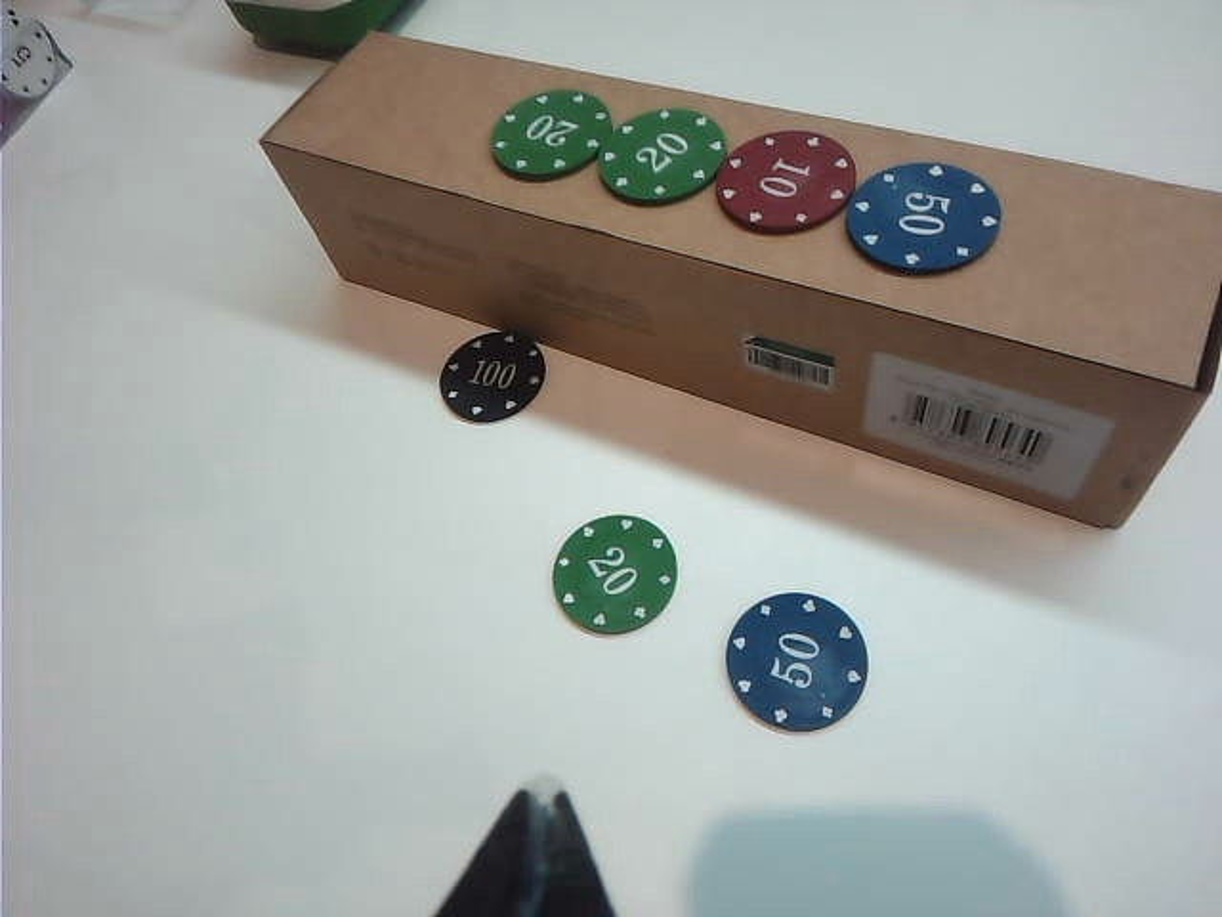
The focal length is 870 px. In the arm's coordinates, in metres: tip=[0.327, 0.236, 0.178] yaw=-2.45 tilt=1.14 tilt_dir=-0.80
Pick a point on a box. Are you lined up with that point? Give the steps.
Box: at (1072, 342)
Going straight down, the gripper lands: below the picture
Error right in the picture ≈ 0.099 m
Error up in the picture ≈ 0.115 m
Picture right, in the arm's axes = (cos(yaw), sin(yaw)) = (cos(-2.45), sin(-2.45)) = (-0.770, -0.638)
Picture up, in the arm's axes = (-sin(yaw), cos(yaw)) = (0.638, -0.770)
Move = error right × picture right + error up × picture up = 0.099 × (-0.770, -0.638) + 0.115 × (0.638, -0.770) = (-0.003, -0.152) m
New position = tip + move = (0.327, 0.236) + (-0.003, -0.152) = (0.324, 0.084) m
Distance to move = √((-0.003)² + (-0.152)²) = 0.152 m
Lined up (within 0.02 m)? 0.152 ≥ 0.02, so no
